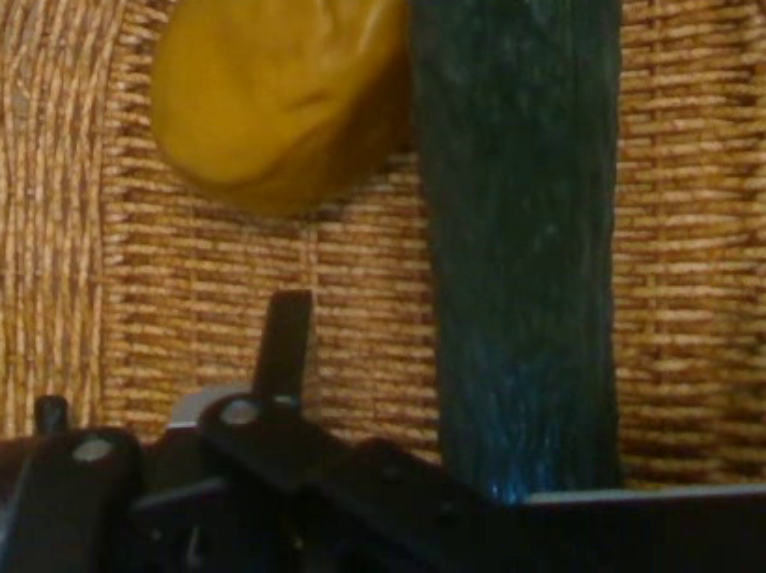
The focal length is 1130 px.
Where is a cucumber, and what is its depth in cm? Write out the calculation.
Location: (520, 51)
Edge pixels: (414, 87), (620, 90)
Size in pixels = sqrt((620 - 414)^2 + (90 - 87)^2) = 206 px
Real size: about 3.6 cm
Depth = focal length * real size / size in pixels = 1130 * 3.6 / 206 = 19.7 cm
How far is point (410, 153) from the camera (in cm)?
26.8
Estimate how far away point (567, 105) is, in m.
0.19
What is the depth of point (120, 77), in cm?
30.0
